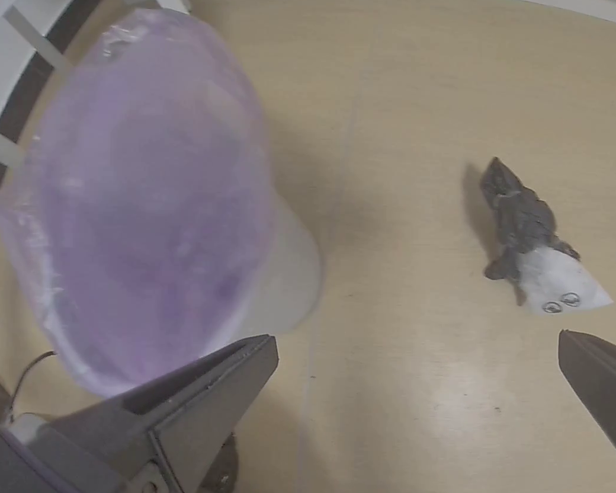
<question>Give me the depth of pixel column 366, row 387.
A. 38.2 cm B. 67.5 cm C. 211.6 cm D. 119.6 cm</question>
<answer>A</answer>
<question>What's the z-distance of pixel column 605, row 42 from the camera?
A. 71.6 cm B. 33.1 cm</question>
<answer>B</answer>
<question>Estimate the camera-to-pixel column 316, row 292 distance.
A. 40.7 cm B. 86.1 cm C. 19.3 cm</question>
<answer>A</answer>
